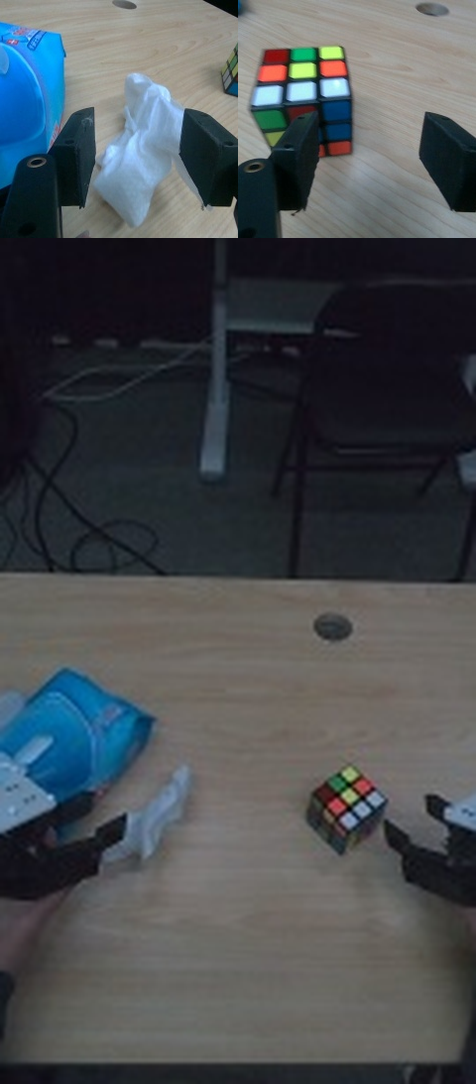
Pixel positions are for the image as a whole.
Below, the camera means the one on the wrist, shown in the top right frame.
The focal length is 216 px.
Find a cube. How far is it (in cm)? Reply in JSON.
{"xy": [302, 93], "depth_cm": 11.3}
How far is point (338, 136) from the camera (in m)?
0.14
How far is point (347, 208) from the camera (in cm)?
13.4
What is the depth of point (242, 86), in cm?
20.6
